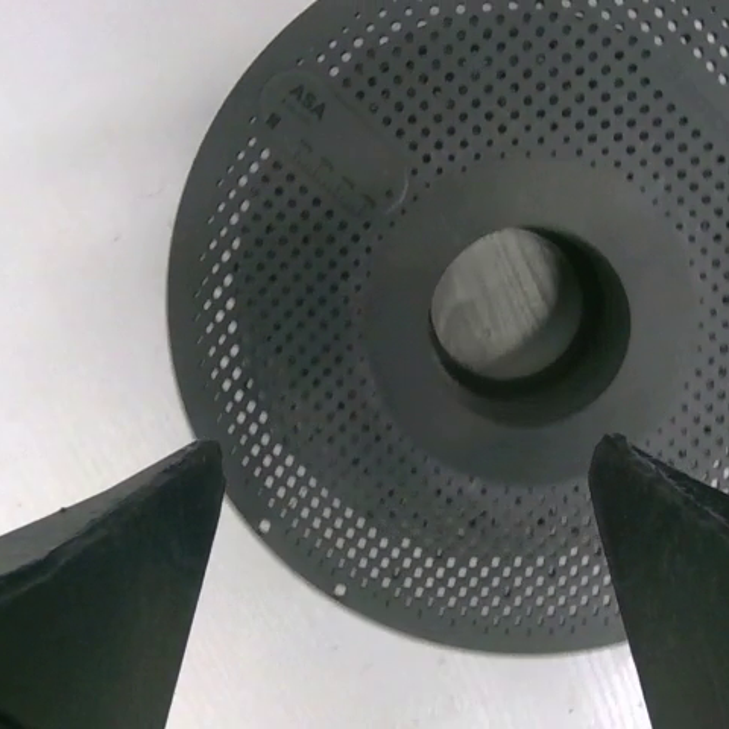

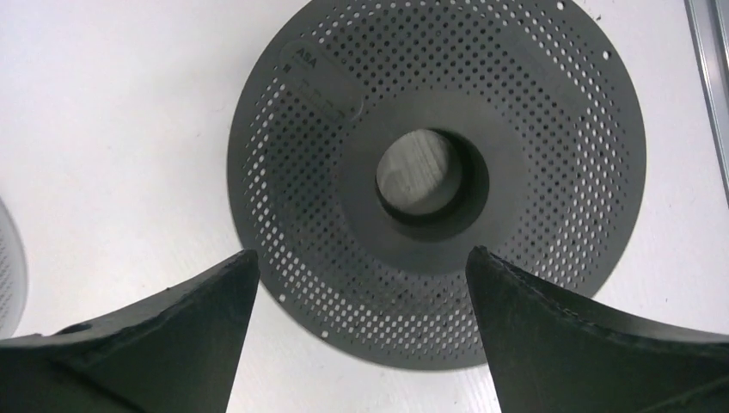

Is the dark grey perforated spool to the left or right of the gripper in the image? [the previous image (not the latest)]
right

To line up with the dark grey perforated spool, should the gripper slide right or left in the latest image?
right

